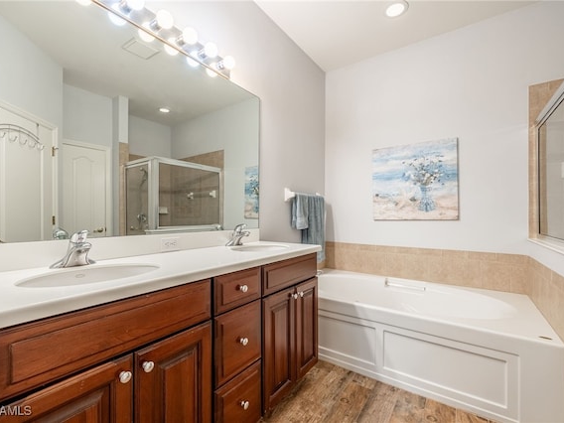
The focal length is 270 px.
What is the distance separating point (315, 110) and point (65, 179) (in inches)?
89.0

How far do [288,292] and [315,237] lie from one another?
43.0 inches

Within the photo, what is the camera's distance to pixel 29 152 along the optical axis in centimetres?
100

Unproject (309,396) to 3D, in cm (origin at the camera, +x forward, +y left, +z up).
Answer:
(163, -17, -113)

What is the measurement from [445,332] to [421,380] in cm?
36

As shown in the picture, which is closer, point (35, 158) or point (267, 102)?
point (35, 158)

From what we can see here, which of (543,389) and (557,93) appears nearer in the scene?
(543,389)

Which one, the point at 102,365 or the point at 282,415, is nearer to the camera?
the point at 102,365

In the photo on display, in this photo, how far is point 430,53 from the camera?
2388mm

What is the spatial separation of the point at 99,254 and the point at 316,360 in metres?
1.38

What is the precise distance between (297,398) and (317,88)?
2702mm

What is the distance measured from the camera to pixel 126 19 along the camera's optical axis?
1261 millimetres

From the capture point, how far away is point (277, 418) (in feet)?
4.76

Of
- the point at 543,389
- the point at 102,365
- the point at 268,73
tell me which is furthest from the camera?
the point at 268,73

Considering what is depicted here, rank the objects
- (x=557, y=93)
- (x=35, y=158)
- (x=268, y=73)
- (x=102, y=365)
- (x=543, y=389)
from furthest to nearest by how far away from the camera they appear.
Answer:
1. (x=268, y=73)
2. (x=557, y=93)
3. (x=543, y=389)
4. (x=35, y=158)
5. (x=102, y=365)

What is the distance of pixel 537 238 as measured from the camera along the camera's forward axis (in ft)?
6.30

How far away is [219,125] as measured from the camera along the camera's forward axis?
1782mm

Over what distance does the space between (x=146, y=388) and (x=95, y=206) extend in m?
0.79

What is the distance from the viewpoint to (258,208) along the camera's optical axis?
202 cm

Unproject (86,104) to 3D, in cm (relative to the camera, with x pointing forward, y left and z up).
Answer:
(117, 85, 47)

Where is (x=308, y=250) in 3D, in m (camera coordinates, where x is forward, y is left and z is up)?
(1.63, -0.16, -0.24)

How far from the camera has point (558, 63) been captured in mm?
1915

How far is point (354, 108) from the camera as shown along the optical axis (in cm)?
277
